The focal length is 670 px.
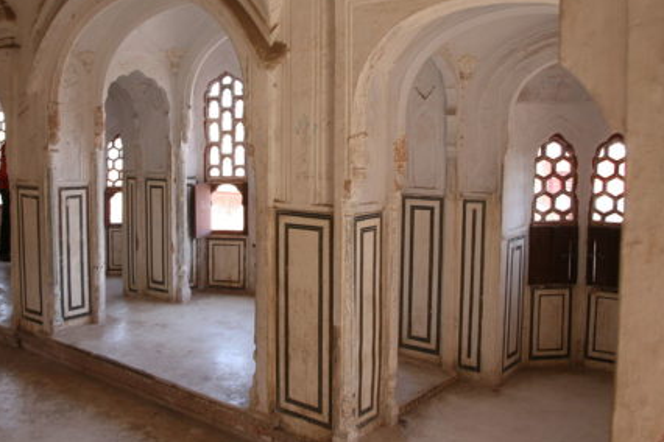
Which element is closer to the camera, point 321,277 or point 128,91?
point 321,277

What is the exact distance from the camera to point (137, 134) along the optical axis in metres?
7.73

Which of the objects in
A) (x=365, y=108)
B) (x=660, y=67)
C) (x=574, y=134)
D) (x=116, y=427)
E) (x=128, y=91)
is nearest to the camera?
(x=660, y=67)

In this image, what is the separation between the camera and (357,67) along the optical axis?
3.90m

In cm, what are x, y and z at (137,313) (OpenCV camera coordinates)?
(-207, 99, 704)

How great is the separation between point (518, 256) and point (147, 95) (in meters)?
4.47

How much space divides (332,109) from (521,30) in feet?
6.29

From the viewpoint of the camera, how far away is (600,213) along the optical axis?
6.00 meters

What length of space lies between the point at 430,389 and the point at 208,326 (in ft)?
8.09

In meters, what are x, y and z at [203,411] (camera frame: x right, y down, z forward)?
(-0.95, 1.40, 4.93)

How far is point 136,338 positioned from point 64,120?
218cm

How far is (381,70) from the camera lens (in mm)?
3991

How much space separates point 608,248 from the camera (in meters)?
5.97

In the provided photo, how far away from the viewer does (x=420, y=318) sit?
5855 mm

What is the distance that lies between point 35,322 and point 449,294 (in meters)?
3.93

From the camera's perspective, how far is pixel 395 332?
4.55 m

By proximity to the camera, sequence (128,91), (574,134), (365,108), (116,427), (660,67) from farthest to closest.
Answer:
(128,91) > (574,134) > (116,427) > (365,108) > (660,67)

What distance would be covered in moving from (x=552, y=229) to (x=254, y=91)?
3121 mm

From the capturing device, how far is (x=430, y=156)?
5661mm

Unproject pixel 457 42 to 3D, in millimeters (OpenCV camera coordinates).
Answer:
(958, -1374, 5189)

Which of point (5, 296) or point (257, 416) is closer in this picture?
point (257, 416)

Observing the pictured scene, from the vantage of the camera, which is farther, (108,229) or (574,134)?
(108,229)

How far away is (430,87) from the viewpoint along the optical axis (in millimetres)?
5551
